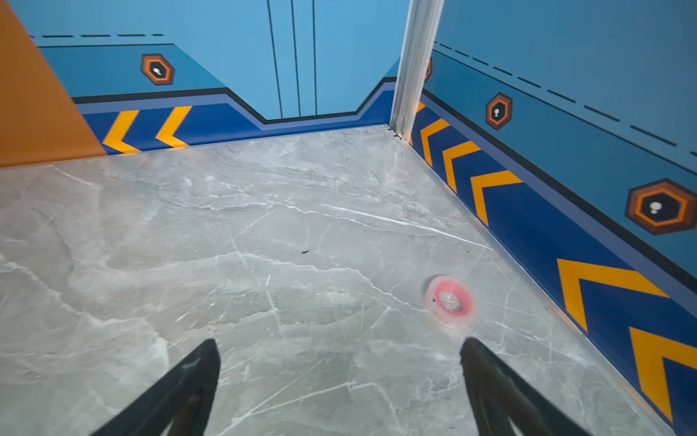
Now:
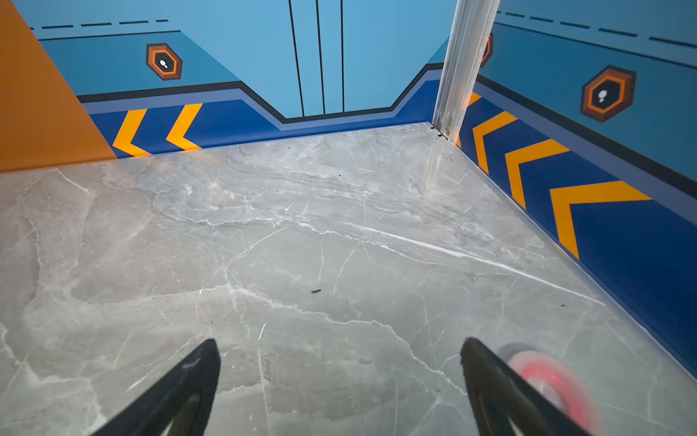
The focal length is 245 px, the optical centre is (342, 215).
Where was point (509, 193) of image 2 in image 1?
[445, 180]
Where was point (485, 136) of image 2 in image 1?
[429, 137]
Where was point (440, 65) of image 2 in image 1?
[394, 79]
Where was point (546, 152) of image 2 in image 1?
[468, 150]
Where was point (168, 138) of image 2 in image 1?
[157, 137]
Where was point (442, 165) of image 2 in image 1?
[396, 160]
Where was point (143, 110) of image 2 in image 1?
[135, 111]
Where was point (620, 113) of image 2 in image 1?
[506, 125]
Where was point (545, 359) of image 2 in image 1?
[451, 279]
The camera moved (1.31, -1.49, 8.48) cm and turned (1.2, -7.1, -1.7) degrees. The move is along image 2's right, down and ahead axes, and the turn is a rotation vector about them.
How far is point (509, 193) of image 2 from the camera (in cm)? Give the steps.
Same point in image 1: (445, 180)
Lens distortion: small
Corrected for the turn = (445, 180) rotated by (-1.2, 7.1, 1.7) degrees = (484, 187)
Parallax in x = 484 − 509 = -25 px
Pixels from centre = 484 − 342 = 142 px
Depth = (focal length × move right − pixels from centre × move ahead) ÷ parallax = (245 × 1.31 − 142 × 8.48) ÷ (-25) = (320.95 − 1204.16) ÷ (-25) = -883.21 ÷ (-25) = 35.3 cm
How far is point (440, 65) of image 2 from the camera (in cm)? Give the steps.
Same point in image 1: (394, 79)
Lens distortion: small, but non-square pixels can throw off triangulation
Depth ≈ 42.1 cm
